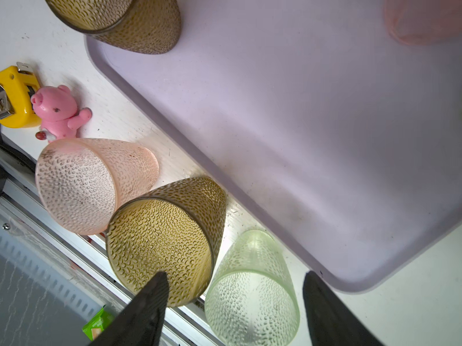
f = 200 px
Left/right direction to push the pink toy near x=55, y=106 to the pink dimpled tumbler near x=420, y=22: right.
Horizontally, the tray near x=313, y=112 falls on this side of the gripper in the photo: right
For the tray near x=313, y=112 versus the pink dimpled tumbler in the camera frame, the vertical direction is down.
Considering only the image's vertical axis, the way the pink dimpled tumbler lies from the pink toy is up.
